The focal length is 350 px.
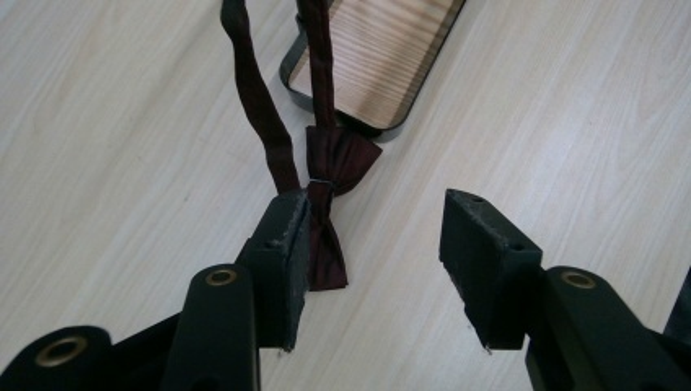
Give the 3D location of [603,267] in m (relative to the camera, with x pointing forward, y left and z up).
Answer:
(0.249, -0.185, -0.052)

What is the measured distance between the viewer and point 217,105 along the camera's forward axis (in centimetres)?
28.3

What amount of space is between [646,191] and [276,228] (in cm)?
29.6

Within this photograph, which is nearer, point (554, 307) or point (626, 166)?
point (554, 307)

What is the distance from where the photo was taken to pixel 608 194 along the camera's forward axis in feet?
0.846

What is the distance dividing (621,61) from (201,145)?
1.108 ft

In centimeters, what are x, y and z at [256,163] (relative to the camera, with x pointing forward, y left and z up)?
(27.3, 6.7, 2.4)

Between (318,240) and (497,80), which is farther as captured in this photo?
(497,80)

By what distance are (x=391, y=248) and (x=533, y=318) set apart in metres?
0.186

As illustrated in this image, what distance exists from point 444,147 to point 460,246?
0.627 ft

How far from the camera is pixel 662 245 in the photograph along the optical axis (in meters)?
0.250

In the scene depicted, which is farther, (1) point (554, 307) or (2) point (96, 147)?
(2) point (96, 147)

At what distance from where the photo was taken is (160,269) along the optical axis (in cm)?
26.2

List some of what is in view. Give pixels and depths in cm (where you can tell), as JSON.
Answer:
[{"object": "table", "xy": [123, 123], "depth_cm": 28.5}, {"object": "dark bow tie", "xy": [326, 202]}]

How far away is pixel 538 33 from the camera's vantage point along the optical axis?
0.284 m

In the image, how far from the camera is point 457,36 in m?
0.286

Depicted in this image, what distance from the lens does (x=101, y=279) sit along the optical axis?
263 millimetres

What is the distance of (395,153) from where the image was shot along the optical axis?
0.884ft
